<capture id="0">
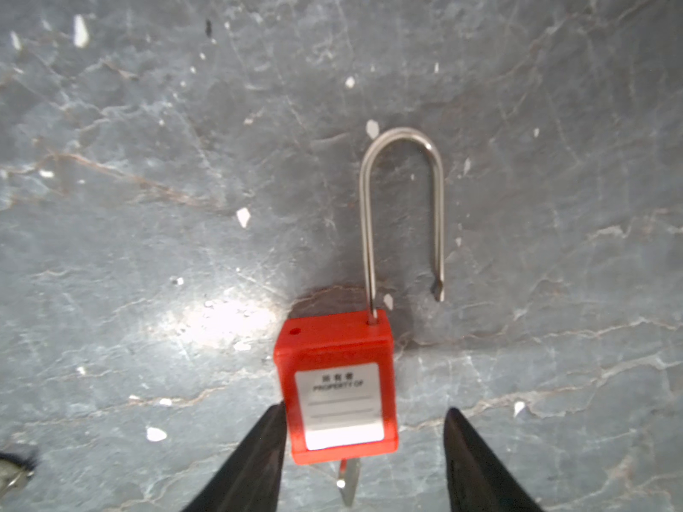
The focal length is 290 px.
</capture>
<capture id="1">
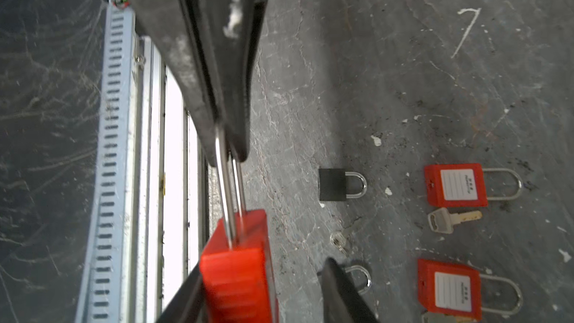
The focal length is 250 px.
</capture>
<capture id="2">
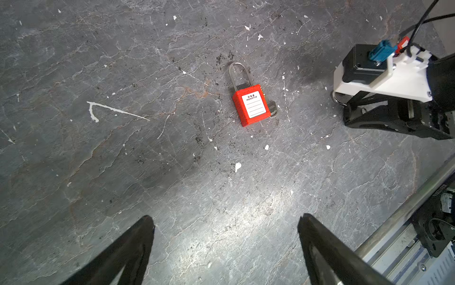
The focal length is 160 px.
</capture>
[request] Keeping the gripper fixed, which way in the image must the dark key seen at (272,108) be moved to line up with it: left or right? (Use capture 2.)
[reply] Left
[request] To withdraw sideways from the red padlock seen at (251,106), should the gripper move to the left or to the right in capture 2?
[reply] Left
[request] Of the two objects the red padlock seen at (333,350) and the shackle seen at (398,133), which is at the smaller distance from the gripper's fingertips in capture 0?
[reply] The red padlock
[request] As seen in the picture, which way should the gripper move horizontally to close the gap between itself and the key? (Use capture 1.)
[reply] Right
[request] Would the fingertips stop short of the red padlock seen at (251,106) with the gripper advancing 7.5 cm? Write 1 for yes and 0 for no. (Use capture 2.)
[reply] 1
